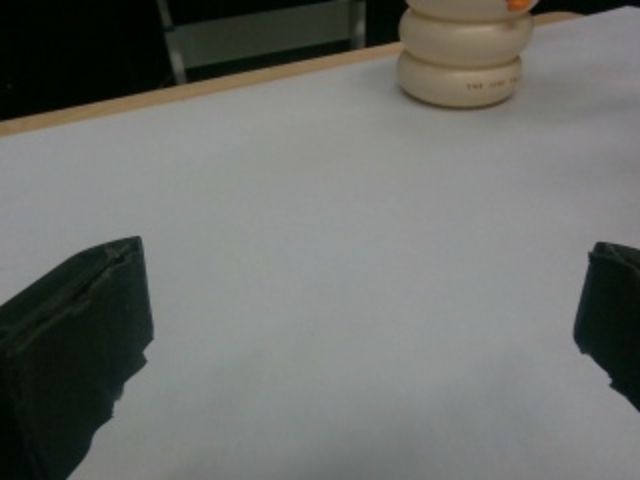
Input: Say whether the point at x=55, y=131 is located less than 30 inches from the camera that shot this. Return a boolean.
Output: true
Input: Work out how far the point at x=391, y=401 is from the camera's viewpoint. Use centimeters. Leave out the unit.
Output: 15.7
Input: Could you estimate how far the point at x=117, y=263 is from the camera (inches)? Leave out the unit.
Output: 3.1
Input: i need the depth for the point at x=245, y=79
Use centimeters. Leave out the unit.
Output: 47.7
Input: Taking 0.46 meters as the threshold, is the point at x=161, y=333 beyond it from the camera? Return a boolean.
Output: false
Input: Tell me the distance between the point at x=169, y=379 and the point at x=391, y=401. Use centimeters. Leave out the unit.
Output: 8.5
